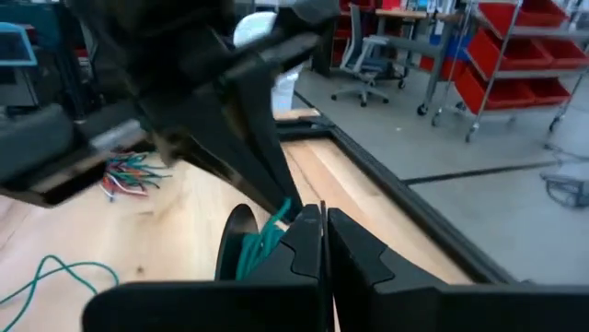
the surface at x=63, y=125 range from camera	0.11 meters
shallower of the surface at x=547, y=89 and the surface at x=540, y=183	the surface at x=540, y=183
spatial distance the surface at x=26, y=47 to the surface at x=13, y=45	0.06 meters
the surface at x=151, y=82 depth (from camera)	0.13 meters
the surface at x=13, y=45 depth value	1.69 meters
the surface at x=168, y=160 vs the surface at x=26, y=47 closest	the surface at x=168, y=160
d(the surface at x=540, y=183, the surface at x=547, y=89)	1.28 meters
